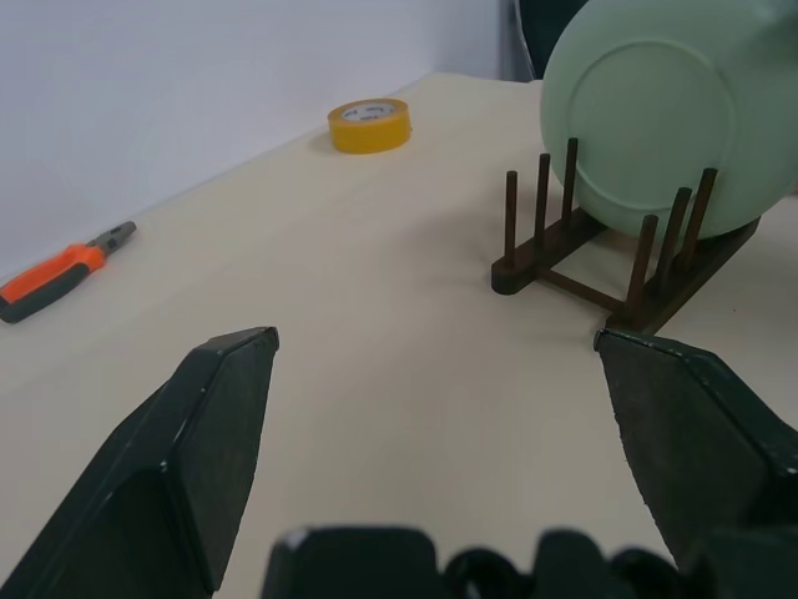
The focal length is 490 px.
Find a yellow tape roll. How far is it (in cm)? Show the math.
Position in the image: (367, 125)
Edges: (331, 131), (409, 121)
Size in pixels = sqrt((409 - 331)^2 + (131 - 121)^2) = 79 px
True size: about 9.8 cm
Distance from the camera = focal length * true size / size in pixels = 490 * 9.8 / 79 = 60.8 cm
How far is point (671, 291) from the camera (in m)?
0.319
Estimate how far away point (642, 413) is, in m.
0.087
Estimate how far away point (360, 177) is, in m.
0.556
